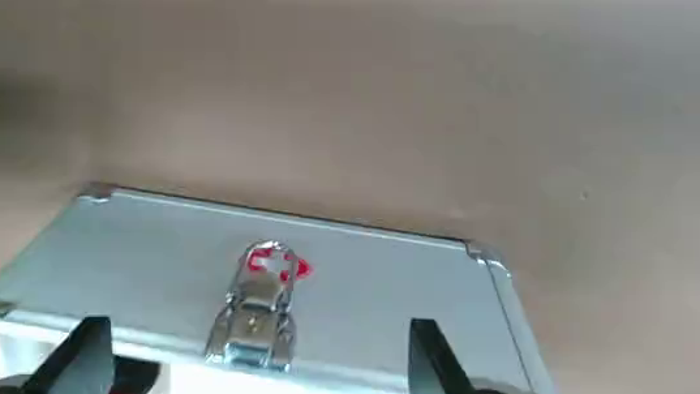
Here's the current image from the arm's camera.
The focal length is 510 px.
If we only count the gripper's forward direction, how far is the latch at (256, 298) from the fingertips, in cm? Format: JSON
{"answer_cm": 5.6}

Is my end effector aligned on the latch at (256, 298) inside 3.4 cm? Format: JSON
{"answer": true}

